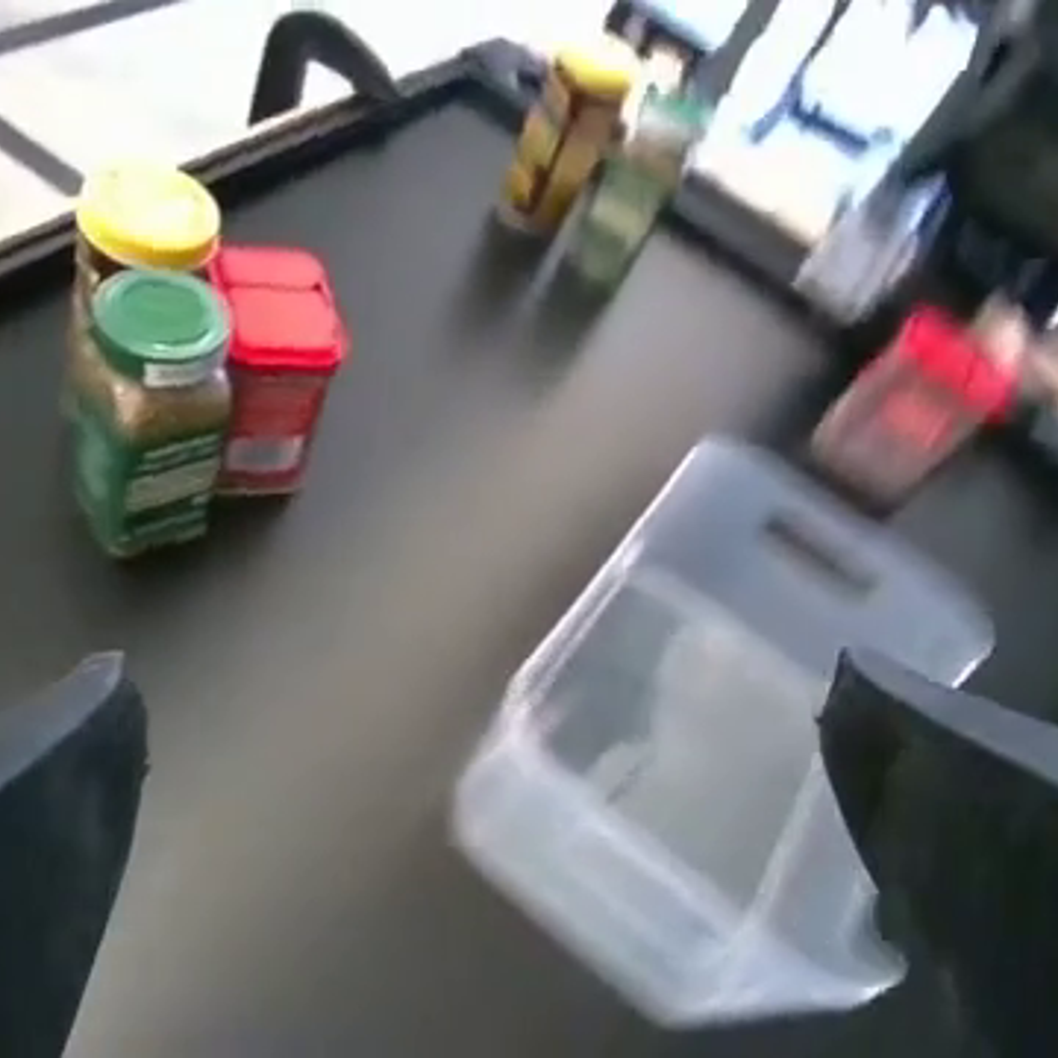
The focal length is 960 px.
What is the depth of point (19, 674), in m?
0.34
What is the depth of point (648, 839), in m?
0.37
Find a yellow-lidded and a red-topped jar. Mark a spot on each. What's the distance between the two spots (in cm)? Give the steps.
Yellow-lidded: pixel (148, 218), depth ≈ 34.0 cm
Red-topped jar: pixel (277, 351), depth ≈ 35.8 cm
Difference in the image plane ≈ 6.2 cm
Depth difference = 35.8 − 34.0 = 1.8 cm
Total distance = √(difference in the image plane² + depth difference²) = √(6.2² + 1.8²) = 6.5 cm
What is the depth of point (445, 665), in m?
0.39
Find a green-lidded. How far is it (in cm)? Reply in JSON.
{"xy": [154, 398], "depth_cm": 31.6}
